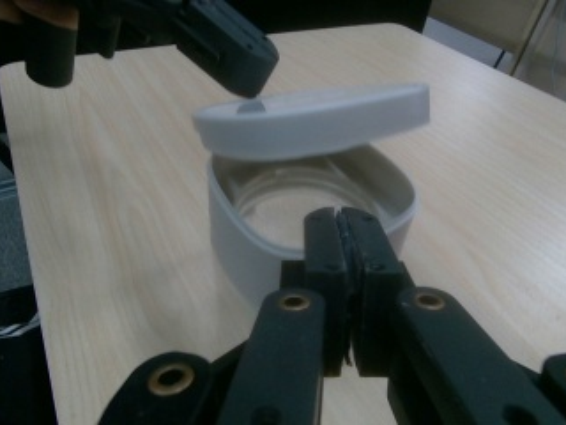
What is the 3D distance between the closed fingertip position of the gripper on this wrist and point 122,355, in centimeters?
14.9

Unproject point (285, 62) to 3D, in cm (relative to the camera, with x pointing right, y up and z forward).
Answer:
(0.4, 18.8, 48.4)

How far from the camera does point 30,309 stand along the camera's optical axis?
0.419 meters

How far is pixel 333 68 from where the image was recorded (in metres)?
0.485

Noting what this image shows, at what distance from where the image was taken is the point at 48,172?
30.4 centimetres

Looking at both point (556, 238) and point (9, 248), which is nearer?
point (556, 238)

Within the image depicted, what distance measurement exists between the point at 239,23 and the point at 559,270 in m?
0.266

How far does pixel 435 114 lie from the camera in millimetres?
418

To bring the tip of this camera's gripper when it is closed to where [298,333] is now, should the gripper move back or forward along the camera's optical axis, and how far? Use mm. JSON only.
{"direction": "back", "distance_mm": 51}

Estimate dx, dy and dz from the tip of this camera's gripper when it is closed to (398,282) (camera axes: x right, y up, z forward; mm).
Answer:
(8, -7, -39)

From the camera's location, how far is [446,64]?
20.68 inches

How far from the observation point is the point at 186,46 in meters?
0.166

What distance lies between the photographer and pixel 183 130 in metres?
0.358

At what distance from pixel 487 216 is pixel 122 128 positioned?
1.059ft

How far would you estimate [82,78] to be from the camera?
0.415 m

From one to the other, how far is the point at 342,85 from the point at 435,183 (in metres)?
0.187

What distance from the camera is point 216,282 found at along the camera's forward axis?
0.239 m

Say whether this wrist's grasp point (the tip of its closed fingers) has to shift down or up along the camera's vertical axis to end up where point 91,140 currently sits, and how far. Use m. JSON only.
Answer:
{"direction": "up", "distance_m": 0.068}

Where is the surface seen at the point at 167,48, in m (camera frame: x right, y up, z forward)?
(-0.144, 0.205, 0.486)

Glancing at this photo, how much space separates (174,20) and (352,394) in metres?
0.192

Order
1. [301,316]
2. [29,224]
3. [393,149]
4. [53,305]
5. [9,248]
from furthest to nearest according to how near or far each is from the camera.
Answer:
1. [9,248]
2. [393,149]
3. [29,224]
4. [53,305]
5. [301,316]

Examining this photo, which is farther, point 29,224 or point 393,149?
point 393,149

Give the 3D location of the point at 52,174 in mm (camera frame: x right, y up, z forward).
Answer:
(-177, 29, 303)

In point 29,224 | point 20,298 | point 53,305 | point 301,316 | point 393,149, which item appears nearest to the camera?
point 301,316

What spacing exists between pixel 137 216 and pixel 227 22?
161mm

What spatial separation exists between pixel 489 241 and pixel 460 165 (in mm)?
97

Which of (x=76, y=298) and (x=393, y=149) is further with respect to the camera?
(x=393, y=149)
